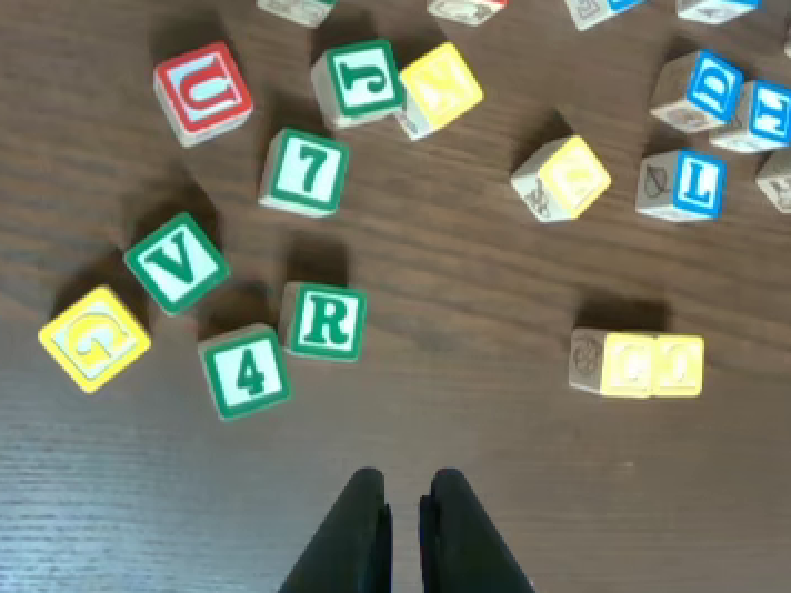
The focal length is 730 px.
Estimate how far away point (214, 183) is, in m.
0.32
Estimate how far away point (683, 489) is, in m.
0.40
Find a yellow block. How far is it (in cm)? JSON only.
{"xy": [441, 83], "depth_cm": 32.1}
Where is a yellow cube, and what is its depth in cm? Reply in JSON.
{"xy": [676, 349], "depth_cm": 36.0}
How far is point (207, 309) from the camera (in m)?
0.32
